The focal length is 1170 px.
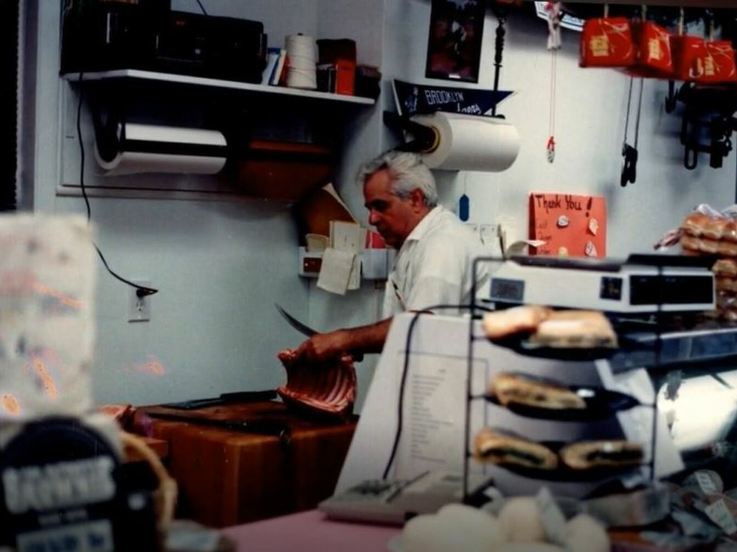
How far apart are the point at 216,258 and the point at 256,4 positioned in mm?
973

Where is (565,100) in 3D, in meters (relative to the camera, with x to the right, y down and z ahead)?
(0.91, -0.81, 5.44)

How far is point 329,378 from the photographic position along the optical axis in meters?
3.17

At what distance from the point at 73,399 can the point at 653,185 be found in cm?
507

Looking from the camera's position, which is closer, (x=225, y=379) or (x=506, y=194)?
(x=225, y=379)

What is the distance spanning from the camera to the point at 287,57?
4204mm

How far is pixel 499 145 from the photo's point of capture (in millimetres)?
4561

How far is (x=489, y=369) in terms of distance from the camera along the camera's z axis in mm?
2141

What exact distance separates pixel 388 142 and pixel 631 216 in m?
1.97

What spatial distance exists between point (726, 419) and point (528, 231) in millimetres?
2361

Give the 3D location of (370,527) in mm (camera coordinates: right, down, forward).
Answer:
(3, 439, 2047)

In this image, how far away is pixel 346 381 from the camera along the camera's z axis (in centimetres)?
315

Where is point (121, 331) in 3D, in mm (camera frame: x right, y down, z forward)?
(-820, 184, 3877)

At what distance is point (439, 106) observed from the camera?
455cm

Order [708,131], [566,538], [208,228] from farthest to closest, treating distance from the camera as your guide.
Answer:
[708,131]
[208,228]
[566,538]

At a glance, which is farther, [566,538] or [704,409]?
[704,409]

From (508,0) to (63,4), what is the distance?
5.26 ft

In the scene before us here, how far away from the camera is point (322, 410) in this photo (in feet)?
10.0

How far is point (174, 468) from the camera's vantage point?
2951 millimetres

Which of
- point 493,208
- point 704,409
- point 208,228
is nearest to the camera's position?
point 704,409

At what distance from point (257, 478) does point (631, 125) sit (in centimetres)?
371

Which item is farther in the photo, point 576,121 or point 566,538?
point 576,121

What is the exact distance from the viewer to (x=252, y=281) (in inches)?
174
